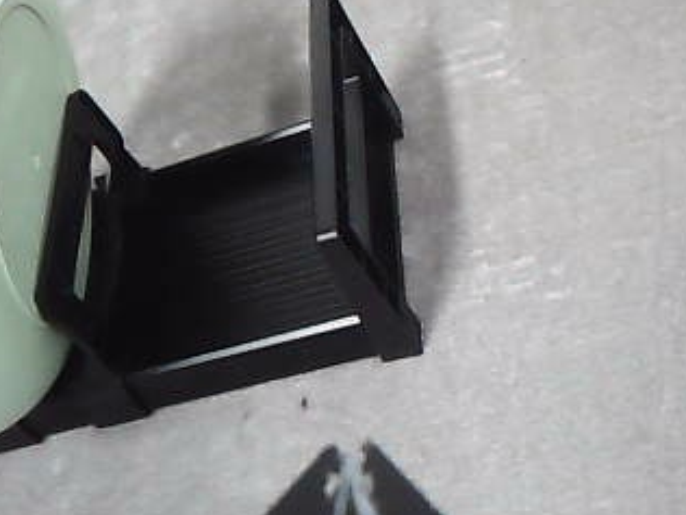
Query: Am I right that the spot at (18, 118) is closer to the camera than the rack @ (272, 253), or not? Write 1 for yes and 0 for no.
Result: 1
